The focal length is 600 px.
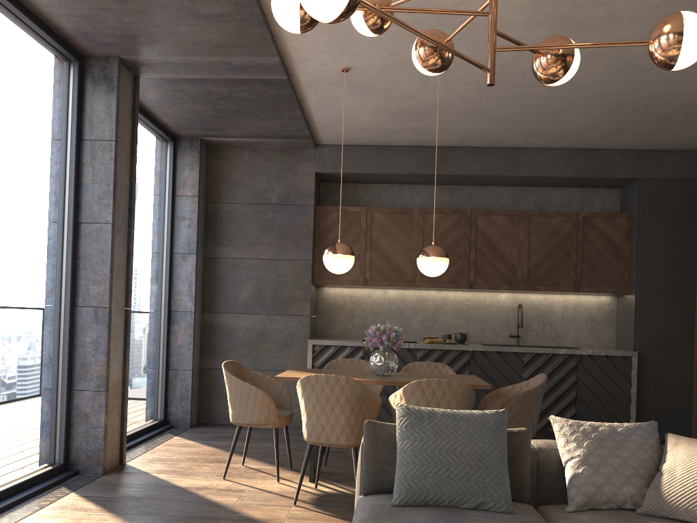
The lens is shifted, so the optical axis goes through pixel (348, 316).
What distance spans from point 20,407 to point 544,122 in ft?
16.0

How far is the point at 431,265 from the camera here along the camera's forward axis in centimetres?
435

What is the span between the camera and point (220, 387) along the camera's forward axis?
21.4 ft

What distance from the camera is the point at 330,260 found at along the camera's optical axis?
440 cm

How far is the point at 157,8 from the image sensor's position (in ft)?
11.9

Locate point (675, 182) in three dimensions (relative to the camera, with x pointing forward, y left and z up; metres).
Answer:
(6.22, -3.38, 1.38)

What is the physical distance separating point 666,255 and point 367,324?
3.22 m

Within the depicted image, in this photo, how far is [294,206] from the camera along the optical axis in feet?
21.3

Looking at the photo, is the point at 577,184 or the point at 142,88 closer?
the point at 142,88

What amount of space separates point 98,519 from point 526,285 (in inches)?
187

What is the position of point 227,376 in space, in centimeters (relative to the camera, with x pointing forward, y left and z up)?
(433, 88, -43)

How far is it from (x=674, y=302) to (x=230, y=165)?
16.1ft

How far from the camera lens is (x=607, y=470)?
8.72 feet

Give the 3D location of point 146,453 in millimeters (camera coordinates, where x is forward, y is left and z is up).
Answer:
(5015, 1689, -1144)

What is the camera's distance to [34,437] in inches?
156

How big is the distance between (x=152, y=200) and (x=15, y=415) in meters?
2.69

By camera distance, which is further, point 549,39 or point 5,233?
point 5,233

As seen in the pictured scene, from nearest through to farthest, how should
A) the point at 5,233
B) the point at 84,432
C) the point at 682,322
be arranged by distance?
the point at 5,233 → the point at 84,432 → the point at 682,322

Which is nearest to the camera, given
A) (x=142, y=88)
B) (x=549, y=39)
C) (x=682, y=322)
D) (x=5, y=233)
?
(x=549, y=39)

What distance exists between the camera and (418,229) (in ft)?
21.5

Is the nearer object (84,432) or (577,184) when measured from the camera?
(84,432)

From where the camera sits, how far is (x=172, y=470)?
4.52 meters

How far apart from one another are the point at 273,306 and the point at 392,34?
10.7 feet
